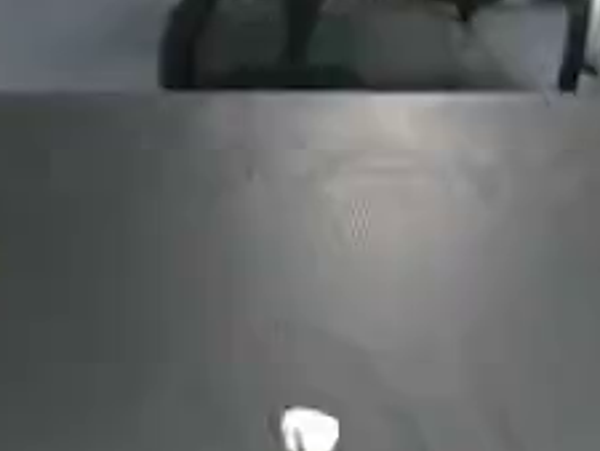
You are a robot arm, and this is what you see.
[request] If I'm looking through this camera, how far away is point (54, 134)?
[A] 67 centimeters
[B] 45 centimeters
[reply] [B]
[request] Camera-to-point (324, 228) range?
[A] 37 centimeters
[B] 150 centimeters
[C] 74 centimeters
[reply] [A]
[request] Which is farther out, point (44, 342) or point (300, 172)?
[A] point (44, 342)
[B] point (300, 172)
[reply] [B]
[request] Distance from camera: which is greater, point (201, 17) or point (390, 204)?
[A] point (390, 204)
[B] point (201, 17)
[reply] [B]
[request] Distance between point (54, 134) and point (390, 204) please
[A] 12 centimeters
[B] 18 centimeters
[reply] [B]
[request] depth from camera for point (340, 44)
[A] 282 centimeters
[B] 78 centimeters
[C] 41 centimeters
[D] 149 centimeters
[reply] [D]
